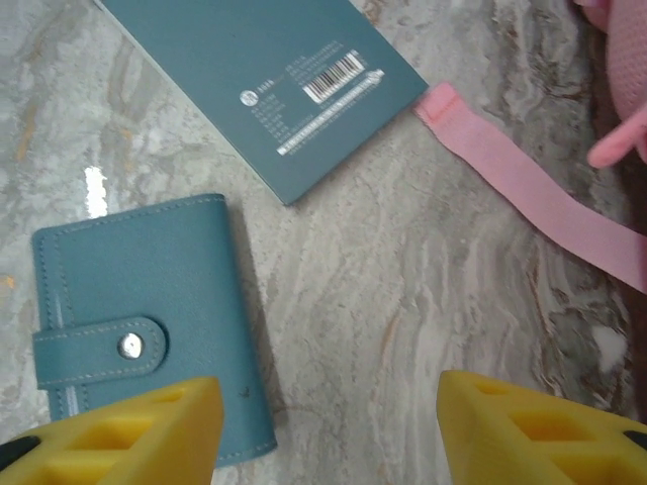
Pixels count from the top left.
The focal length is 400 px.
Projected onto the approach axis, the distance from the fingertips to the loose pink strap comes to 11.6 cm.
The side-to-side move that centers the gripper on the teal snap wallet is 7.0 cm left.
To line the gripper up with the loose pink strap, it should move 9.9 cm right and 0.9 cm up.
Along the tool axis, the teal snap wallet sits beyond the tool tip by 5.2 cm.
